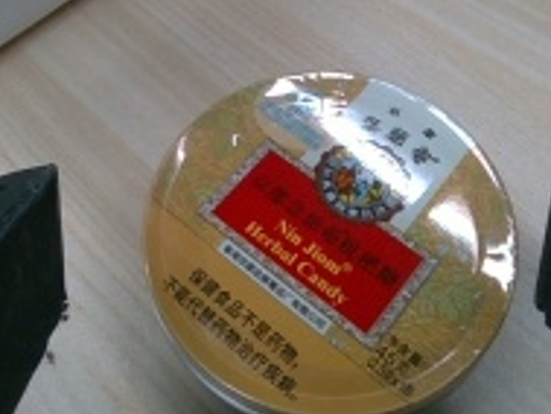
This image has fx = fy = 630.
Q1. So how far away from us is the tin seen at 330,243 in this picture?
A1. 11.5 centimeters

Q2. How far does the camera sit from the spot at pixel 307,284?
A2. 11.2 centimeters

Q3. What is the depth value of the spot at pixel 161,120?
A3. 15.6 centimeters

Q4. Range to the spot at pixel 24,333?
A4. 8.2 centimeters

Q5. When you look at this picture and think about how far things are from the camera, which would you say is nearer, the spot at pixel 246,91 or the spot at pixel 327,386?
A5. the spot at pixel 327,386

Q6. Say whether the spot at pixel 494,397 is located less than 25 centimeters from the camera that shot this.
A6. yes

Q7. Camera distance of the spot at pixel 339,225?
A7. 11.7 centimeters

